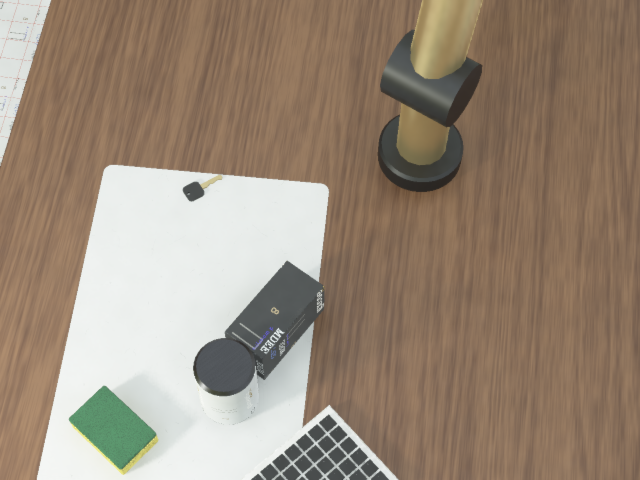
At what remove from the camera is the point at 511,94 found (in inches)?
67.63

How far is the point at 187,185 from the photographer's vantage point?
1639 millimetres

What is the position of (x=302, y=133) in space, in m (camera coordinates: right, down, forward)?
(-0.025, -0.151, 1.685)

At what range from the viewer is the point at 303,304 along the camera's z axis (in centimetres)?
148.2

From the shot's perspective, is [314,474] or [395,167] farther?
[395,167]

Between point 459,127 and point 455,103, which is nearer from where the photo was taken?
point 455,103

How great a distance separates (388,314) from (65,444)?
44.2 cm

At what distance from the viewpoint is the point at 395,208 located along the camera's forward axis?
162.9 centimetres

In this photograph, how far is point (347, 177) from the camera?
1.651 meters

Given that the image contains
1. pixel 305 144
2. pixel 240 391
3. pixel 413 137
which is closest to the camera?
pixel 240 391

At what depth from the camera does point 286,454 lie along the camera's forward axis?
1449 millimetres

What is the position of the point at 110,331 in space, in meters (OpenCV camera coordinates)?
(-0.272, 0.119, 1.541)

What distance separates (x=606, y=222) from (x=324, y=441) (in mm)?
499

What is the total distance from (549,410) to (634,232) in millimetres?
290

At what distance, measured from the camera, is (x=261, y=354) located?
1.450 metres

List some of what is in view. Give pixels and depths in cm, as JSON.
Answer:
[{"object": "key", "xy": [198, 188], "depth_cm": 163.7}, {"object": "sponge", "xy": [113, 429], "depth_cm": 145.0}]

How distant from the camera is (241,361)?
140.5 centimetres

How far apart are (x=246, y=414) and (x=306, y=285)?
0.580 feet
